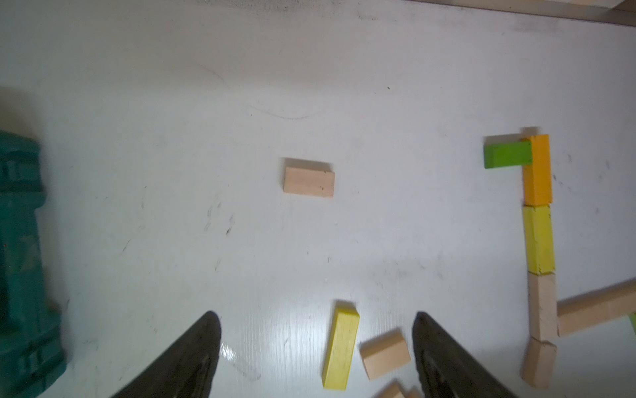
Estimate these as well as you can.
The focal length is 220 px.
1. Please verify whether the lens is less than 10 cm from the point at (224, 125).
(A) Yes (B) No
(B)
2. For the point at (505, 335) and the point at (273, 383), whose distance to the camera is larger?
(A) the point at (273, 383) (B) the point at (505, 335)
(B)
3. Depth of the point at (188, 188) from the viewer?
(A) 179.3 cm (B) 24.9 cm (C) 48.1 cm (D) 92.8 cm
(B)
